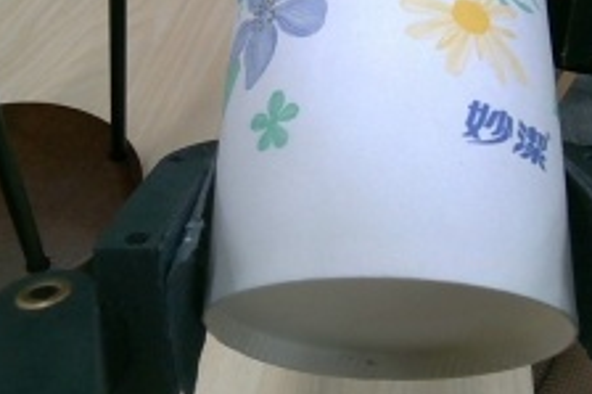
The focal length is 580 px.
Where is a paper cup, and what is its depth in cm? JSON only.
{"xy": [389, 276], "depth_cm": 6.2}
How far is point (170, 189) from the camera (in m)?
0.08
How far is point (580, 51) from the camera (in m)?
0.12
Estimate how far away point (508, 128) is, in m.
0.07
